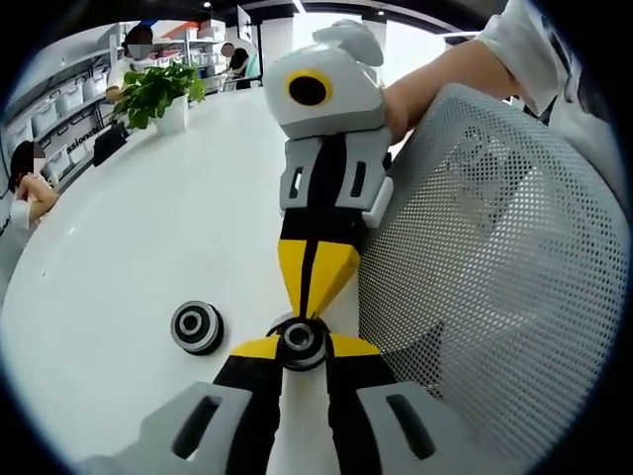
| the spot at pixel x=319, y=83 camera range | 9.5 cm. |
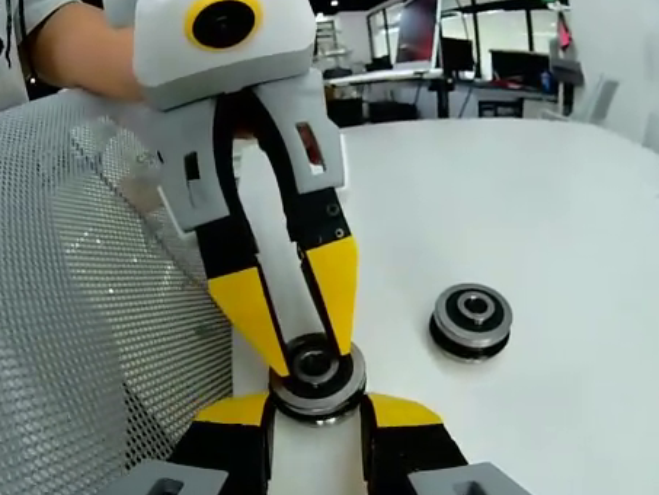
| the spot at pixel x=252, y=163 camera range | 44.8 cm. |
